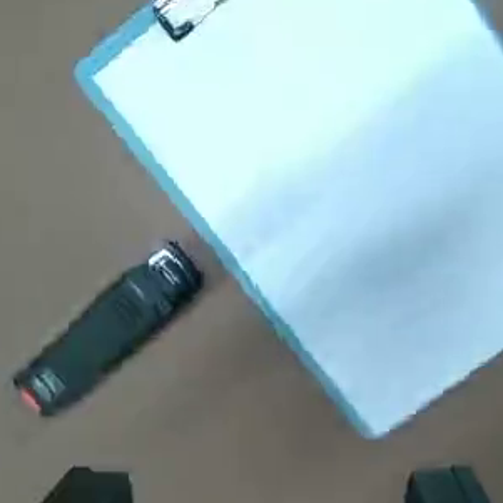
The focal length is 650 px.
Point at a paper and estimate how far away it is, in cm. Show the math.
Position in the image: (345, 127)
Edge pixels: (218, 248), (500, 43)
Span in the image = sqrt((500 - 218)**2 + (248 - 43)**2) = 349 px
Physical span ~ 21.6 cm
Distance = focal length * physical span / span in the image = 650 * 21.6 / 349 = 40.2 cm
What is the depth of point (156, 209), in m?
0.41
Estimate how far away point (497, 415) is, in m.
0.44
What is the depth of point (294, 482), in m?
0.45
